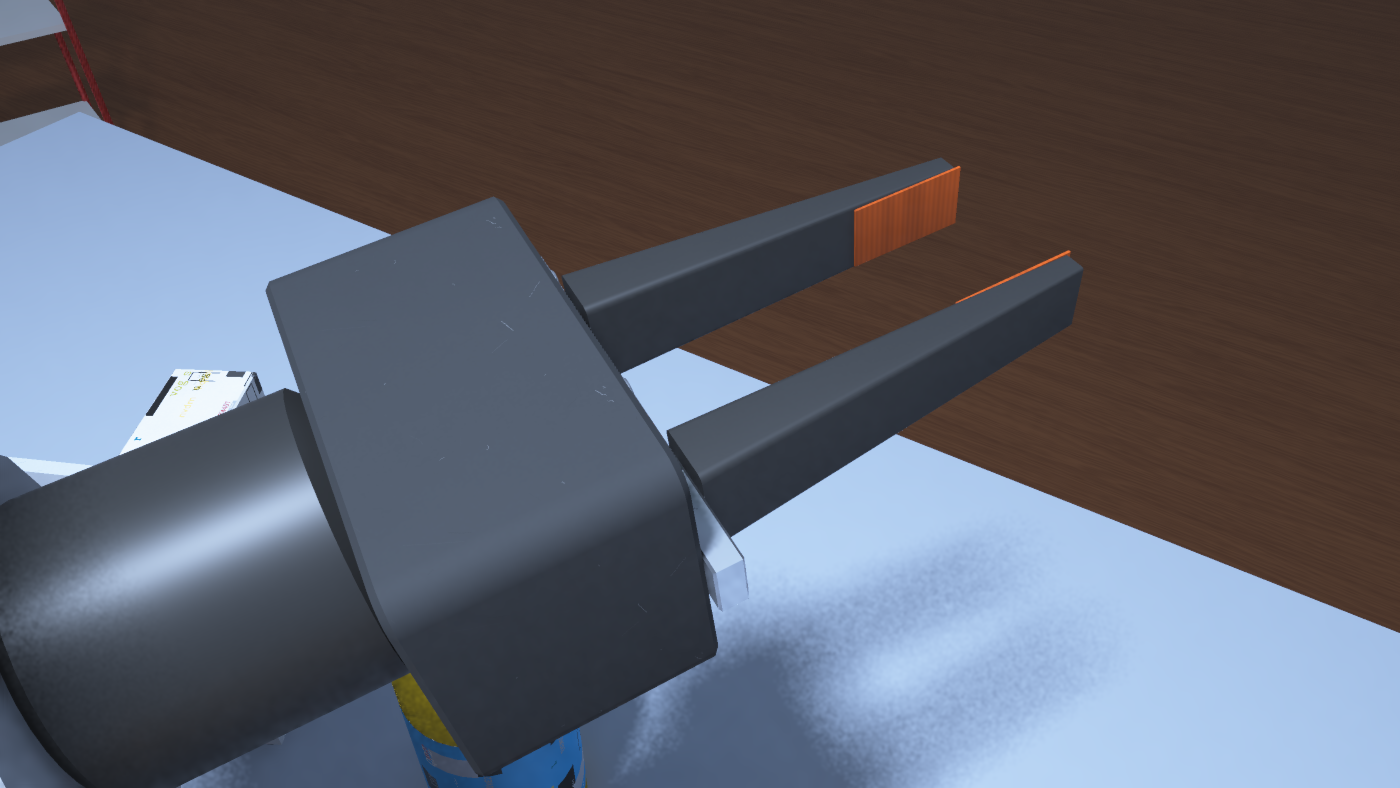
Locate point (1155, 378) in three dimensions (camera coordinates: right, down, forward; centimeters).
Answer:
(72.7, -2.5, 164.2)

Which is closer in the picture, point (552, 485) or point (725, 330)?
point (552, 485)

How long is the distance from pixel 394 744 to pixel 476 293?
38.2 centimetres

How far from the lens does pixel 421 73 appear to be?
2446 millimetres

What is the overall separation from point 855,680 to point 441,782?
0.22m

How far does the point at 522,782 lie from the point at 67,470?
0.26m

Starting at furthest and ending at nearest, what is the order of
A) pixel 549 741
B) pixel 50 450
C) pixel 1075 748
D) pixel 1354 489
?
pixel 1354 489
pixel 50 450
pixel 1075 748
pixel 549 741

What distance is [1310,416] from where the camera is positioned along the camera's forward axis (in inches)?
62.12

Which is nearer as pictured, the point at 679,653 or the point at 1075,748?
the point at 679,653

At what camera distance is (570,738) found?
1.394ft

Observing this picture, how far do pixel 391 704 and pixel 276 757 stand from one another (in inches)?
2.23

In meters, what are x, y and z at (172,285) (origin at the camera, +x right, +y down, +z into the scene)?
(-0.399, -0.082, 0.777)

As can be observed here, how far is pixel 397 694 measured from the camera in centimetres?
38.1

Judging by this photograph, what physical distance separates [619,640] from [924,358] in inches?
2.99

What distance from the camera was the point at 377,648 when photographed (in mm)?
170

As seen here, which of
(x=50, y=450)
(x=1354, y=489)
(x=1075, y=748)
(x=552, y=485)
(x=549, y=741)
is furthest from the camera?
(x=1354, y=489)

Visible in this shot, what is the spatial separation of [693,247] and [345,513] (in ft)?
0.32

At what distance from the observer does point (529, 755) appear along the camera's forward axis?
399 mm

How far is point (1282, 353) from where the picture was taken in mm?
1690

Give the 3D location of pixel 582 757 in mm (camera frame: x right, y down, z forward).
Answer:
(-52, 162, 458)

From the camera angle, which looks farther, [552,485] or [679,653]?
[679,653]

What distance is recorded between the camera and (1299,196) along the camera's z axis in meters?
2.06

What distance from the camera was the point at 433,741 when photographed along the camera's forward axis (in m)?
0.39
